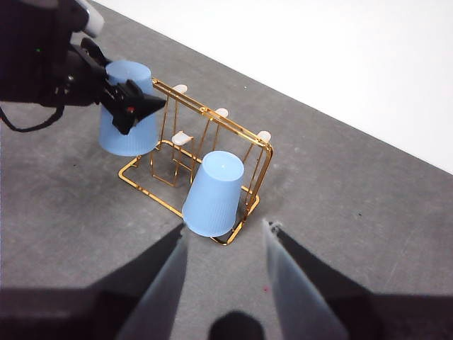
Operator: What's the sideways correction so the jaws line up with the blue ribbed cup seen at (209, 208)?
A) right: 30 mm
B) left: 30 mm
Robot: B)
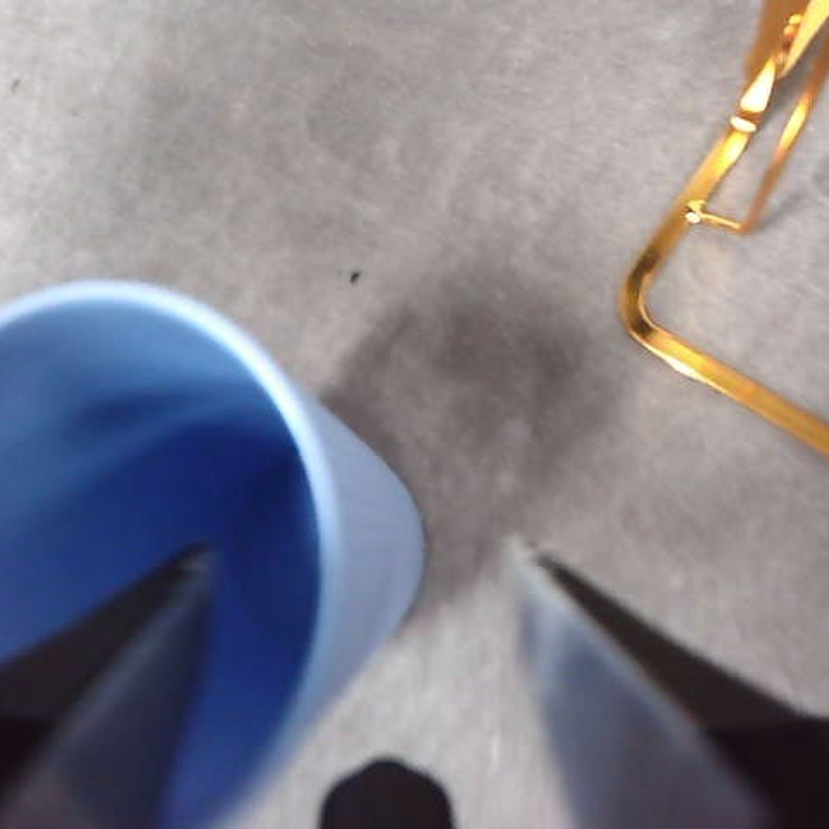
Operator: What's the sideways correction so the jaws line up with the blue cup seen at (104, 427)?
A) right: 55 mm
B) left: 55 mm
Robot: B)
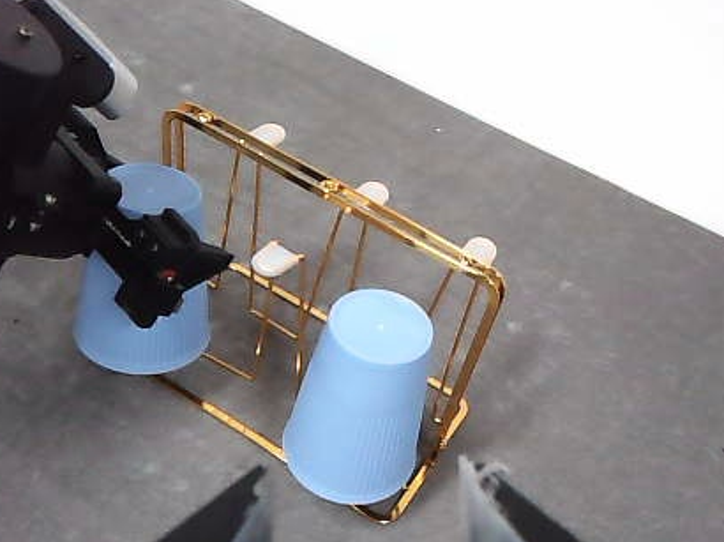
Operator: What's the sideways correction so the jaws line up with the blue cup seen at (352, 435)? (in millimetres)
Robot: Left: 17 mm.
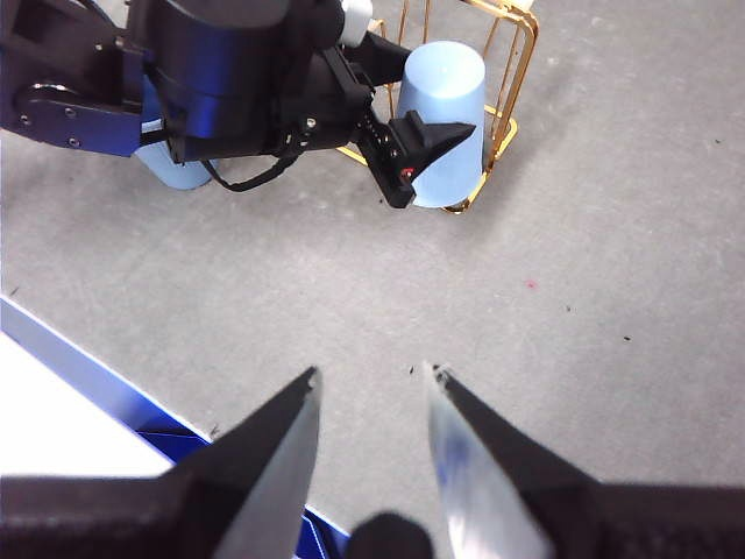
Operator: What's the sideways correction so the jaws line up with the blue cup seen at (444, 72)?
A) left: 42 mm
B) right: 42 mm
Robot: B)
